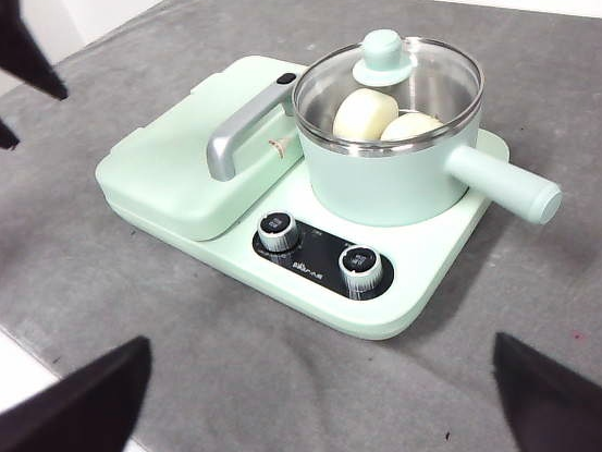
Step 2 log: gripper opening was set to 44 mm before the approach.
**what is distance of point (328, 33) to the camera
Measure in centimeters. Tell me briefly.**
Its depth is about 80.9 cm.

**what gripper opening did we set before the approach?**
It was set to 44 mm.

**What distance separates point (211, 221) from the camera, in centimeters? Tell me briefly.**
43.6 cm from the camera.

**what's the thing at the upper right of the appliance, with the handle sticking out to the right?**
It's a mint green pot with a clear lid.

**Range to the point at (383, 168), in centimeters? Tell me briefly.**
About 37.2 cm.

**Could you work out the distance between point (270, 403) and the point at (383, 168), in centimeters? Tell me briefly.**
It comes to 20.4 cm.

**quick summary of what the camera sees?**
A mint green countertop cooker with two knobs sits on a grey surface, with a closed lid section on the left and a glass-lidded pot holding pale, rounded items on the right.

